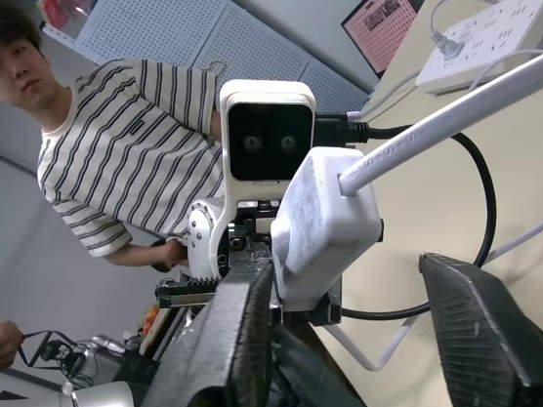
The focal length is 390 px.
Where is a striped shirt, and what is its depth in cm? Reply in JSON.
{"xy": [128, 146], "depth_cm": 99.8}
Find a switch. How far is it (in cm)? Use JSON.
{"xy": [321, 220], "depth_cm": 8.2}
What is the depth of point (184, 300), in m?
0.211
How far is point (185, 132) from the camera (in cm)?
105.8
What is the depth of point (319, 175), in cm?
8.7
